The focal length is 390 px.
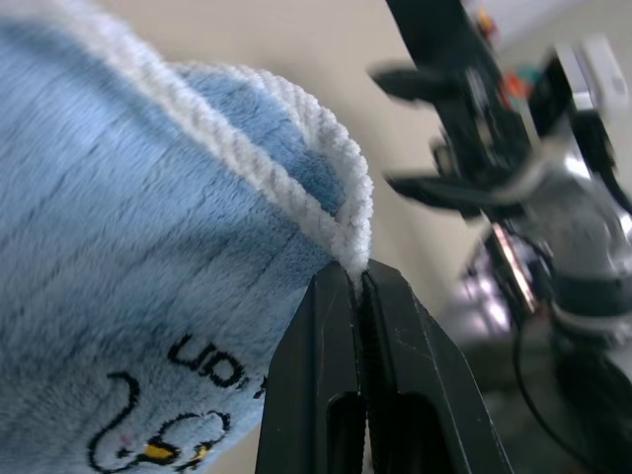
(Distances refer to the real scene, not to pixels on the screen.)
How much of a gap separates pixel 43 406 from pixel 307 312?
2.40 inches

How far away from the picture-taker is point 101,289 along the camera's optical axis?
8.6 cm

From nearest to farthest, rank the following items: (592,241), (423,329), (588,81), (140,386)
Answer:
(423,329) < (140,386) < (588,81) < (592,241)

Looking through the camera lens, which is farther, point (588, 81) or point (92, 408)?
point (588, 81)

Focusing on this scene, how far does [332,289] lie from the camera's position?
76mm

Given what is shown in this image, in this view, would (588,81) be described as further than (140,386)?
Yes

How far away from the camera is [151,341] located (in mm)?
92

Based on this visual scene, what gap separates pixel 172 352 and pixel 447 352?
64 millimetres

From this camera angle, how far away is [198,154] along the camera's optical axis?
91mm

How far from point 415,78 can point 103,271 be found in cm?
22.0

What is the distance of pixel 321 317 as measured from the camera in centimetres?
7.0

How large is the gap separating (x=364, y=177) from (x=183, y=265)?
50mm

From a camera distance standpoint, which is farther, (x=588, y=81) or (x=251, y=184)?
(x=588, y=81)

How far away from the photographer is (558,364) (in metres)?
0.367

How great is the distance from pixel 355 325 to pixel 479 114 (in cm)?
20.8

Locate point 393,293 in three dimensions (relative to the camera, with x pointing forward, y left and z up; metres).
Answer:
(0.077, -0.015, -0.011)

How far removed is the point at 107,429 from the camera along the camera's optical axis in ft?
0.288

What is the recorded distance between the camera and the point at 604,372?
1.084ft

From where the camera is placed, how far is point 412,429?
0.060 meters

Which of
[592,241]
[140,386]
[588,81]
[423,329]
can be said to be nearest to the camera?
[423,329]

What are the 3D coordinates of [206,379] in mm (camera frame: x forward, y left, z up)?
(99, 28, -36)

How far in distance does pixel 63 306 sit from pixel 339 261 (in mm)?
60

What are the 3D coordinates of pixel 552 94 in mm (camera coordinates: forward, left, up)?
(212, -131, 80)
